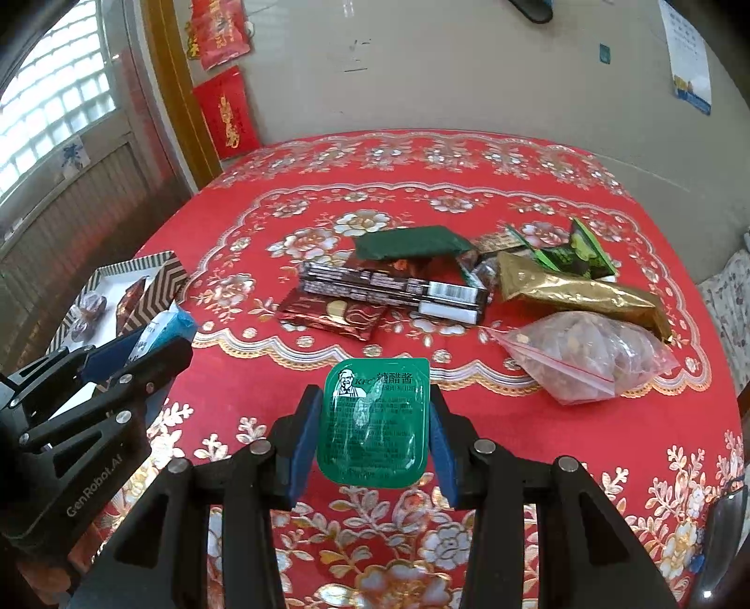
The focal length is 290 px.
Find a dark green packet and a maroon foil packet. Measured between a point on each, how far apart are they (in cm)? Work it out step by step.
Dark green packet: at (410, 241), depth ≈ 21.9 cm
Maroon foil packet: at (335, 316), depth ≈ 20.6 cm
Offset in the image plane ≈ 8.1 cm
Depth offset = 21.9 - 20.6 = 1.3 cm
Straight-line distance = √(offset in the image plane² + depth offset²) = √(8.1² + 1.3²) = 8.2 cm
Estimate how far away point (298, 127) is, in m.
0.588
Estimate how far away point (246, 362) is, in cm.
20.4
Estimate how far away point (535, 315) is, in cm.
19.8
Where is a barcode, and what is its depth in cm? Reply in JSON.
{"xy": [453, 293], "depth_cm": 19.3}
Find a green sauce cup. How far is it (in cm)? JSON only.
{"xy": [375, 421], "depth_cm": 10.4}
